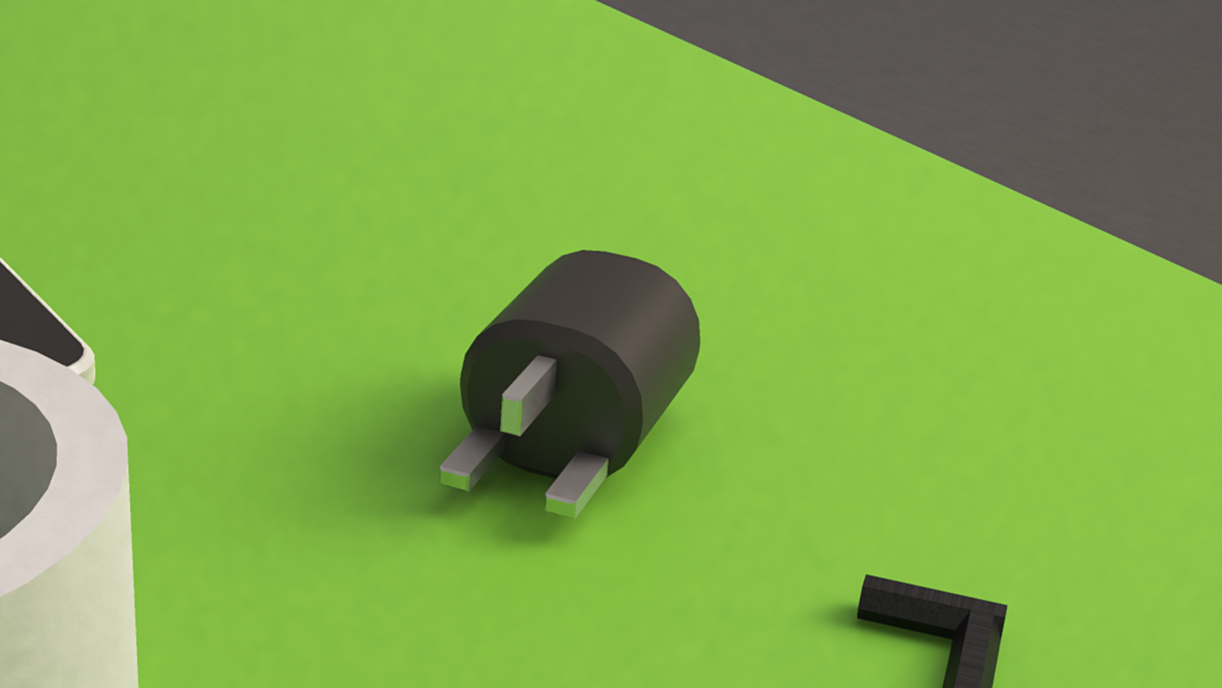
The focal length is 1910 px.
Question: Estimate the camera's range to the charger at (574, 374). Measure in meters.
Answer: 0.372

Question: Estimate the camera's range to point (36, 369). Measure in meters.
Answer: 0.313

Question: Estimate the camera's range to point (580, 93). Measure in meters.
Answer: 0.595

